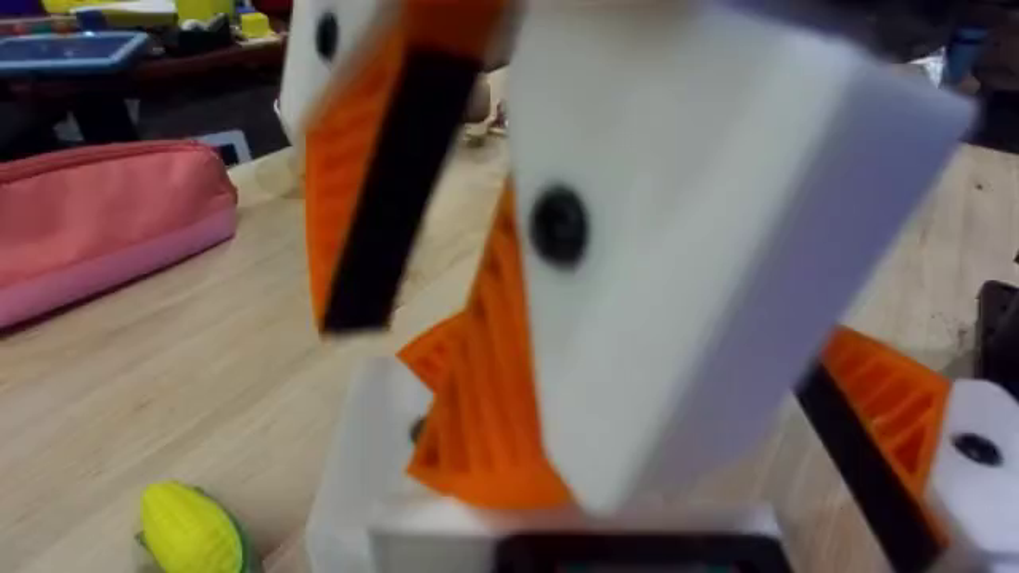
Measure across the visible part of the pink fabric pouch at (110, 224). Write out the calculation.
Physical size: about 11.4 cm
Endpoints: (93, 146), (123, 284)
Size in pixels = sqrt((123 - 93)^2 + (284 - 146)^2) = 141 px
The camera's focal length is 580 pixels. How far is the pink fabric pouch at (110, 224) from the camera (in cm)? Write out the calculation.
Distance = focal length * physical size / size in pixels = 580 * 11.4 / 141 = 46.9 cm
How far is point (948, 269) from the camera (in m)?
0.53
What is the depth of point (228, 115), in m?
3.06
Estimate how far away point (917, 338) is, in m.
0.45
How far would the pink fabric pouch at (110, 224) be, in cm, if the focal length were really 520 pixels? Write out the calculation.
Distance = focal length * physical size / size in pixels = 520 * 11.4 / 141 = 42.0 cm
